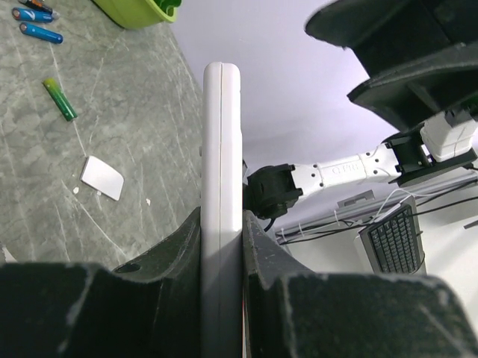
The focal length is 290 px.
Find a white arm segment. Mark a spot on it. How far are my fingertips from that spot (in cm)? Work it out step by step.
Where the fingertips would meet: pixel (226, 215), depth ≈ 14.9 cm
White arm segment: pixel (374, 165), depth ≈ 51.2 cm
Forward = object depth - fingertip depth = 51.2 - 14.9 = 36.3 cm
Right of the fingertips ≈ 24.6 cm
Down from the fingertips ≈ -4.4 cm
Straight-line distance = √(forward² + right² + down²) = √(36.3² + 24.6² + (-4.4)²) = 44.1 cm
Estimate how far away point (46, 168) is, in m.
0.26
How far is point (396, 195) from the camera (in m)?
0.75
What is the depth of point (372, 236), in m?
0.74
